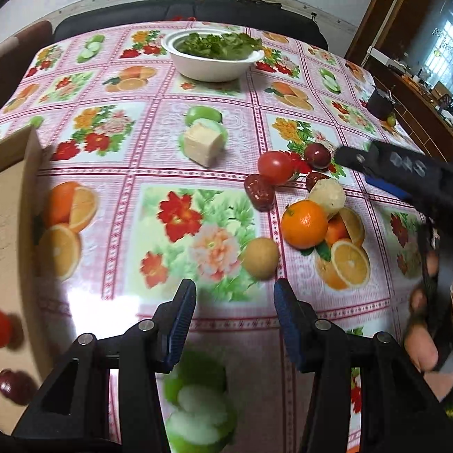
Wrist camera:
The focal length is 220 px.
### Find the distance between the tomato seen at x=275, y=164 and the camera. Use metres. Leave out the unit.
0.168

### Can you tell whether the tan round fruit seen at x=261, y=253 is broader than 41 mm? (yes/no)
no

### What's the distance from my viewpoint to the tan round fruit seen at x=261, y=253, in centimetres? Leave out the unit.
13.5

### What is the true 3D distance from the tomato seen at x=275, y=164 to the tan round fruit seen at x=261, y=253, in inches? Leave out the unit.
3.1

